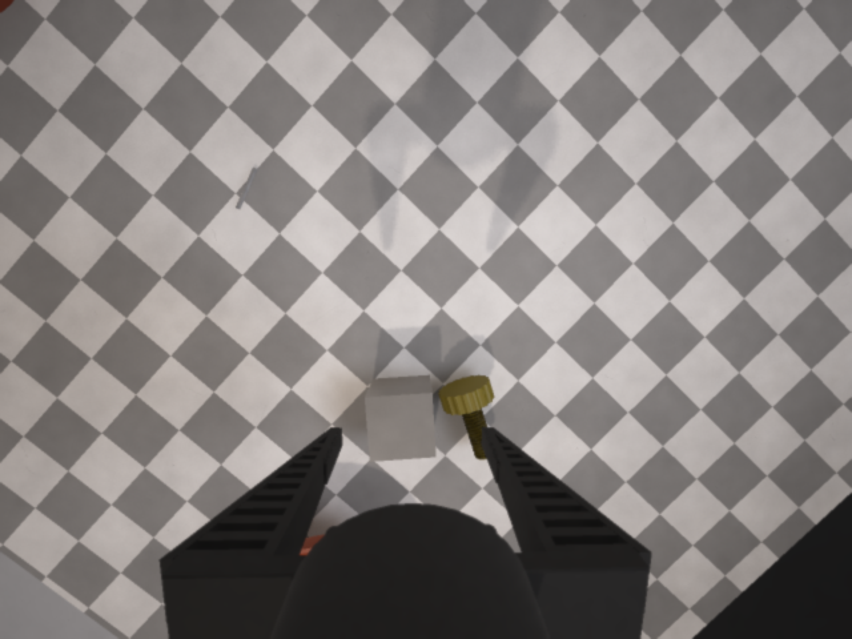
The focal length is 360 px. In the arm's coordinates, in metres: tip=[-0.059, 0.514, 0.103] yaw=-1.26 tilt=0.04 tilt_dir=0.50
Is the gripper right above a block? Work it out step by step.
Block: at (400, 418)
Spot straight below the gripper: (414, 375)
Offset right in the image ~ -0.009 m
Offset up in the image ~ -0.017 m
Image right, in the arm's axes = (cos(yaw), sin(yaw)) = (cos(-1.26), sin(-1.26)) = (0.306, -0.952)
Image up, in the arm's axes = (-sin(yaw), cos(yaw)) = (0.952, 0.306)
Move = offset right * image right + offset up * image up = -0.009 * (0.306, -0.952) + (-0.017) * (0.952, 0.306) = (-0.019, 0.003) m
Goal = tip + move = (-0.059, 0.514) + (-0.019, 0.003) = (-0.078, 0.517) m
Distance to move = sqrt((-0.019)**2 + 0.003**2) = 0.019 m
Lined up (within 0.02 m)? 0.019 < 0.02, so yes
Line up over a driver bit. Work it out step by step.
Driver bit: at (246, 188)
Spot straight below the gripper: (414, 375)
Offset right in the image ~ -0.120 m
Offset up in the image ~ 0.136 m
Image right, in the arm's axes = (cos(yaw), sin(yaw)) = (cos(-1.26), sin(-1.26)) = (0.306, -0.952)
Image up, in the arm's axes = (-sin(yaw), cos(yaw)) = (0.952, 0.306)
Move = offset right * image right + offset up * image up = -0.120 * (0.306, -0.952) + 0.136 * (0.952, 0.306) = (0.093, 0.156) m
Goal = tip + move = (-0.059, 0.514) + (0.093, 0.156) = (0.034, 0.670) m
Distance to move = sqrt(0.093**2 + 0.156**2) = 0.182 m
Lined up to begin with (within 0.02 m)? 0.182 >= 0.02, so no
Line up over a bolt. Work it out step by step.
Bolt: at (467, 401)
Spot straight below the gripper: (414, 375)
Offset right in the image ~ 0.036 m
Offset up in the image ~ -0.008 m
Image right, in the arm's axes = (cos(yaw), sin(yaw)) = (cos(-1.26), sin(-1.26)) = (0.306, -0.952)
Image up, in the arm's axes = (-sin(yaw), cos(yaw)) = (0.952, 0.306)
Move = offset right * image right + offset up * image up = 0.036 * (0.306, -0.952) + (-0.008) * (0.952, 0.306) = (0.003, -0.037) m
Goal = tip + move = (-0.059, 0.514) + (0.003, -0.037) = (-0.056, 0.477) m
Distance to move = sqrt(0.003**2 + (-0.037)**2) = 0.037 m
Lined up to begin with (within 0.02 m)? 0.037 >= 0.02, so no
